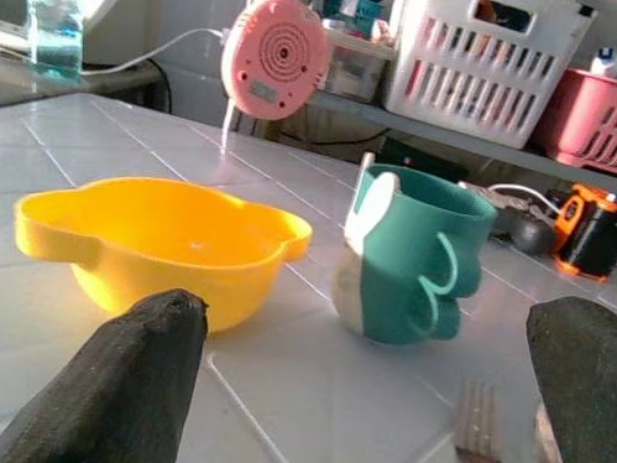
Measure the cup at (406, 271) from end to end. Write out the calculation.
Real size ≈ 11.4 cm
Endpoints: (386, 343), (433, 176)
Apparent size = sqrt((433 - 386)^2 + (343 - 176)^2) = 173 px
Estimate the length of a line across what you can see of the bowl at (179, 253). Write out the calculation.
Real size ≈ 11.6 cm
Endpoints: (14, 223), (278, 271)
Apparent size = sqrt((278 - 14)^2 + (271 - 223)^2) = 268 px
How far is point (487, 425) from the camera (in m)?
0.260
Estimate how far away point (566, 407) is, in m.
0.086
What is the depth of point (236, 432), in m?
0.213
